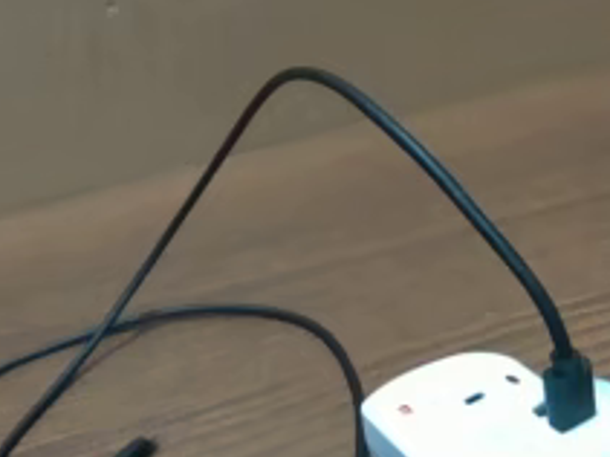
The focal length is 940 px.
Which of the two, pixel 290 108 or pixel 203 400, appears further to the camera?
pixel 290 108

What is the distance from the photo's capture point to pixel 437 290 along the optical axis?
0.449 metres

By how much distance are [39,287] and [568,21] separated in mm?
389

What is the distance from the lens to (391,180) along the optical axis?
1.827ft

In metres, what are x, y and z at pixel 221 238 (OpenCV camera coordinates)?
(-0.049, 0.006, 0.533)

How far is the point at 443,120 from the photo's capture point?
0.620 m

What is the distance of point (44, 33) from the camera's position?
581 millimetres

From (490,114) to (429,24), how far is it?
72mm

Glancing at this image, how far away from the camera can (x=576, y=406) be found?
0.268 m

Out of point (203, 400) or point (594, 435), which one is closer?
point (594, 435)

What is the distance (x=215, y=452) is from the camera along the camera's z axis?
375 mm

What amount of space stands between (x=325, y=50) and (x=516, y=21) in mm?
129

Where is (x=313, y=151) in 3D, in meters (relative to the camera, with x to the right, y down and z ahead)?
(0.004, -0.049, 0.613)

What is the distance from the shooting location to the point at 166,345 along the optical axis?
44.8 centimetres

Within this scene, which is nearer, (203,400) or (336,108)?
(203,400)

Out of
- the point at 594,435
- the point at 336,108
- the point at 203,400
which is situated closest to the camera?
the point at 594,435

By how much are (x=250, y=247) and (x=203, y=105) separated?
0.143 m

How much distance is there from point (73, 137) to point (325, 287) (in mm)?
234

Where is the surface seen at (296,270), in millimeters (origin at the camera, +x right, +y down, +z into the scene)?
(-6, 22, 487)

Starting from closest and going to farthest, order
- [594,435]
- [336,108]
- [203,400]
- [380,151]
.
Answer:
[594,435] < [203,400] < [380,151] < [336,108]

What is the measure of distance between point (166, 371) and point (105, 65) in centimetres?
24.7

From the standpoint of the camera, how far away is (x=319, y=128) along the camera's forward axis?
63.9cm

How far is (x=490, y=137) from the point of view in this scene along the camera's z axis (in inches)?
23.08
